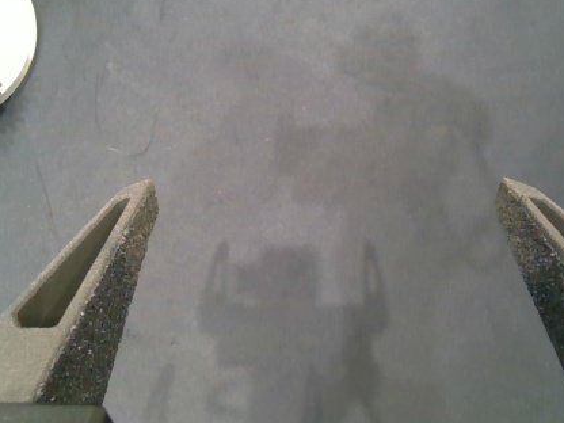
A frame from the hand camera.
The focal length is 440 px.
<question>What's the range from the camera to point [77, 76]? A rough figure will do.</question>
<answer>33 cm</answer>
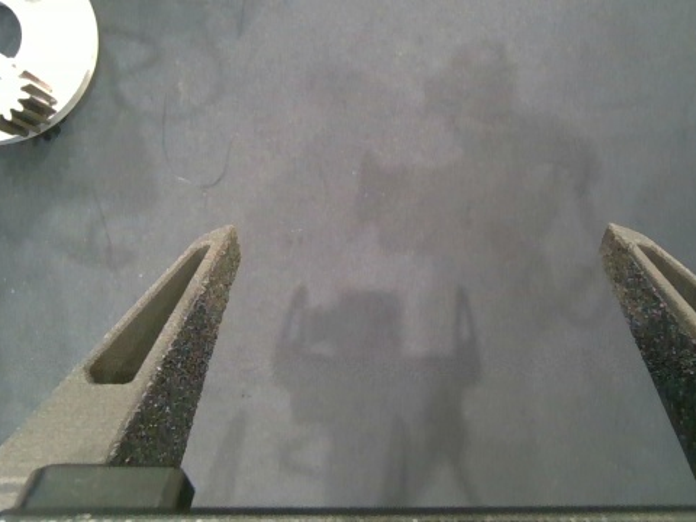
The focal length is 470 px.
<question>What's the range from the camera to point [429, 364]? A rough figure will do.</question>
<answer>31 cm</answer>
